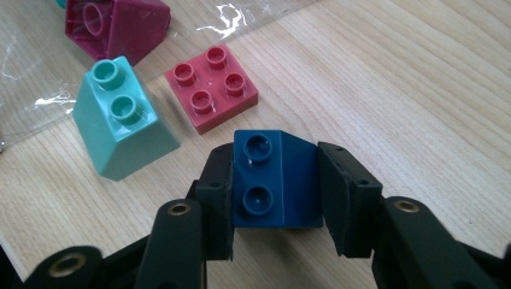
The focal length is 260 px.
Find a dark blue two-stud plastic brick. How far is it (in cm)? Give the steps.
Position in the image: (275, 183)
Edge pixels: (277, 130), (277, 226)
Apparent size = 226 - 130 = 96 px
Actual size: about 2.9 cm
Depth = focal length * actual size / apparent size = 260 * 2.9 / 96 = 7.9 cm
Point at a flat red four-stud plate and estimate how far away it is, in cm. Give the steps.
Position in the image: (211, 87)
Edge pixels: (195, 56), (230, 117)
Apparent size = sqrt((230 - 195)^2 + (117 - 56)^2) = 70 px
Actual size: about 3.2 cm
Depth = focal length * actual size / apparent size = 260 * 3.2 / 70 = 11.9 cm
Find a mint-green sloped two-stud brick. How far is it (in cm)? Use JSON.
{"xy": [123, 121], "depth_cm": 8.6}
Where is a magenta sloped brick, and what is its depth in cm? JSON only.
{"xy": [117, 28], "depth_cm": 10.8}
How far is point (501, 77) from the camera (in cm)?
12.7
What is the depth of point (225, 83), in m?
0.110
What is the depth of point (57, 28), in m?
0.136
